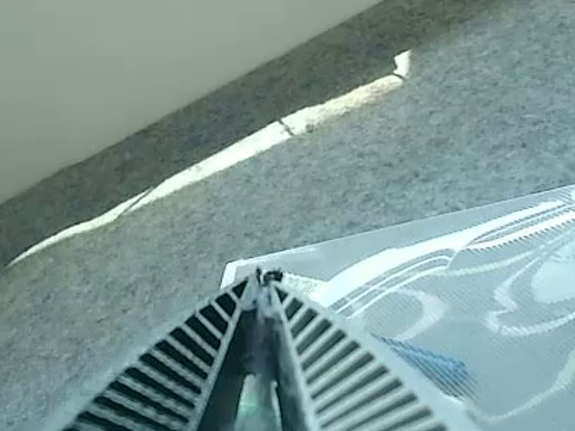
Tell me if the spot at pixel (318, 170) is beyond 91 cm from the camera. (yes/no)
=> no
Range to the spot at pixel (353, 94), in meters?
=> approximately 0.50 m
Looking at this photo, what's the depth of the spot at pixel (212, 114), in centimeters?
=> approximately 56 cm
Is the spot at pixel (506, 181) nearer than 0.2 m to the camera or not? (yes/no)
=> no
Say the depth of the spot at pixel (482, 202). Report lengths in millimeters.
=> approximately 376 mm
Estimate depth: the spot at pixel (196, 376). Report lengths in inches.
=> approximately 4 in
